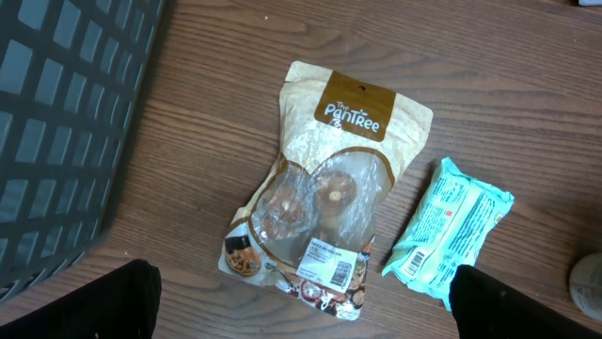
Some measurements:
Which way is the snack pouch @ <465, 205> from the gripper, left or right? right
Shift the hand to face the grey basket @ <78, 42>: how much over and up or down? 14.0 cm to the left; 6.0 cm up
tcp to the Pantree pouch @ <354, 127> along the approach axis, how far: 20.2 cm
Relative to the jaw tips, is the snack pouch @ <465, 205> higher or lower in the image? higher
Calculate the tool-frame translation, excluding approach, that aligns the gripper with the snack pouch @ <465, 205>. 15.2 cm to the right; 8.2 cm down
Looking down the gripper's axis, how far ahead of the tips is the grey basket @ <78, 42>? 13.4 cm
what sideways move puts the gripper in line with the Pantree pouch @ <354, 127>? 4.8 cm to the right
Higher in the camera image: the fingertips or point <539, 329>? the fingertips
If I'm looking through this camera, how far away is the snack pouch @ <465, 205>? 28.3 cm
